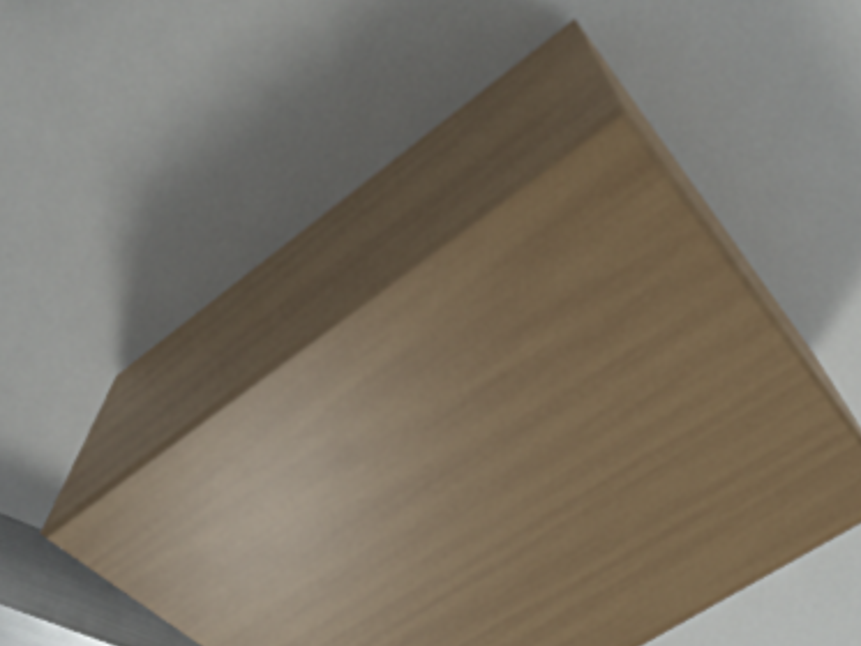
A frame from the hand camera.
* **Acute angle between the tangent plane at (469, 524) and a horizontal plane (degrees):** 0
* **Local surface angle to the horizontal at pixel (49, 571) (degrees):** 90
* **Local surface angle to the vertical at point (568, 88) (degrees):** 0
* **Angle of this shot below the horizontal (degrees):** 60
